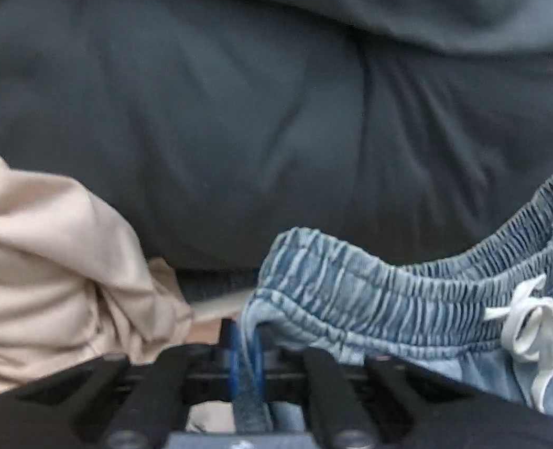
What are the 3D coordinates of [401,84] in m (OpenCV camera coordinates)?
(0.088, -0.098, 0.250)

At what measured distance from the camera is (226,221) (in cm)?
24.1

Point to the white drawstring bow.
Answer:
(533, 330)

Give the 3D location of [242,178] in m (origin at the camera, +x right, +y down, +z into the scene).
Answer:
(-0.020, -0.027, 0.230)

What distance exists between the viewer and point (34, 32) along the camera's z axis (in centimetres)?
17.0

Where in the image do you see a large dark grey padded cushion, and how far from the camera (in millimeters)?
(245, 76), 211 millimeters

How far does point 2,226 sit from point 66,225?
3.3 centimetres

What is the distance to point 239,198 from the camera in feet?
0.771

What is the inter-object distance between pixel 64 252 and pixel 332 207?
0.561 ft

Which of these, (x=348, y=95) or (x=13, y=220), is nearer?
(x=13, y=220)

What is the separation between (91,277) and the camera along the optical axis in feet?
0.576

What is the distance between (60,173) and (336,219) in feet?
0.587

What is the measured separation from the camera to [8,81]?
16.8 cm

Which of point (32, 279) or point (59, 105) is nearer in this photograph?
point (32, 279)

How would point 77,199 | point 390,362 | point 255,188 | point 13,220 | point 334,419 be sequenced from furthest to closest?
1. point 255,188
2. point 77,199
3. point 13,220
4. point 390,362
5. point 334,419

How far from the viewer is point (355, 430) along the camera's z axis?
0.203 ft

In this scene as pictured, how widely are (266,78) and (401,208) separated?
0.141 meters

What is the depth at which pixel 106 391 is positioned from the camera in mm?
76

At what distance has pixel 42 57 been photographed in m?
0.173

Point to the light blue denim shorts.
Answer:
[413, 296]
